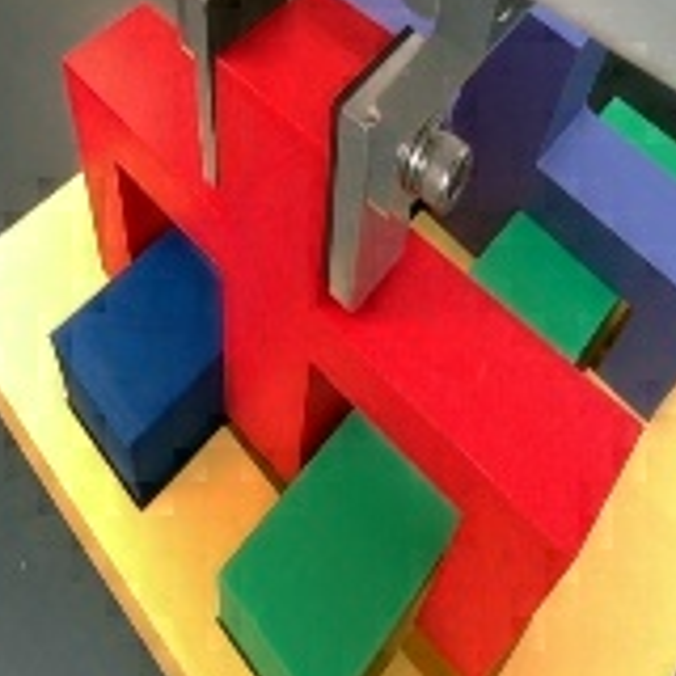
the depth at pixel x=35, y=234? approximately 0.230m
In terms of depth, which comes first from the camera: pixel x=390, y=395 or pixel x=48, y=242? pixel x=390, y=395
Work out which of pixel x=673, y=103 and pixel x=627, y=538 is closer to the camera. pixel x=627, y=538
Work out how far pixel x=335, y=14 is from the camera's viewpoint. approximately 0.139m
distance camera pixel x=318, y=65 approximately 0.131m
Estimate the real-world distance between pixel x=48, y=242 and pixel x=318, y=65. approximately 0.141m
